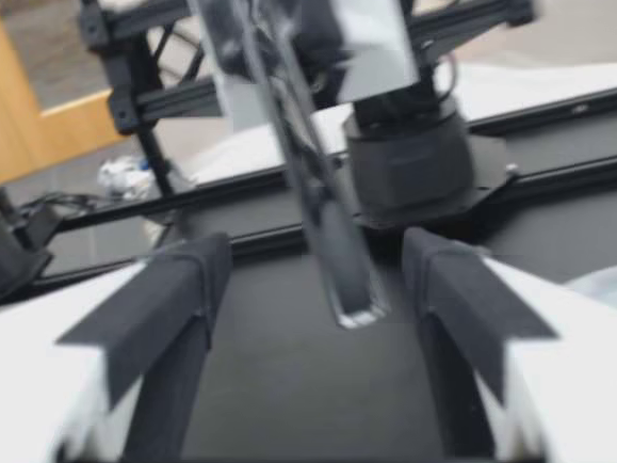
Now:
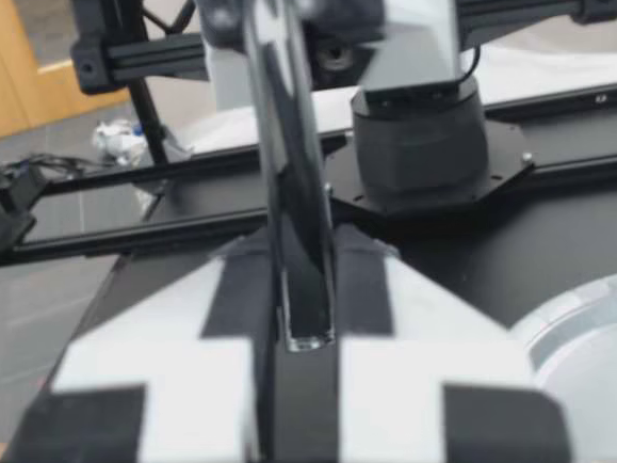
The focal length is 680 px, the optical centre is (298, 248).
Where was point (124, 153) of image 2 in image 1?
[130, 188]
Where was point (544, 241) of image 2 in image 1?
[530, 245]
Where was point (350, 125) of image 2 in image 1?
[343, 148]
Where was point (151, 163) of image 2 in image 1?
[159, 195]
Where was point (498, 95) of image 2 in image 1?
[484, 111]
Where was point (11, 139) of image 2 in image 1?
[18, 182]
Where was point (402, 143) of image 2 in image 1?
[392, 161]
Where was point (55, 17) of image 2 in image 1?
[56, 62]
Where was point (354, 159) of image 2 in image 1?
[350, 179]
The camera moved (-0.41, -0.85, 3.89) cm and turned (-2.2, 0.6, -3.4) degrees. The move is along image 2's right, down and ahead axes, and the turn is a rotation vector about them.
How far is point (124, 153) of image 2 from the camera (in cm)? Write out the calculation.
Same point in image 1: (130, 188)
Lens distortion: small
Without the rotation = (130, 188) rotated by (2.2, -0.6, 3.4) degrees = (126, 151)
Parallax in x = 126 - 124 = 2 px, too small to triangulate
Estimated depth ≈ 320.5 cm
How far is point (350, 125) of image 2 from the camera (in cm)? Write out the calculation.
Same point in image 1: (343, 148)
Lens distortion: small
Without the rotation = (343, 148) rotated by (2.2, -0.6, 3.4) degrees = (343, 124)
Parallax in x = 343 - 350 = -7 px, too small to triangulate
Estimated depth ≈ 84.6 cm
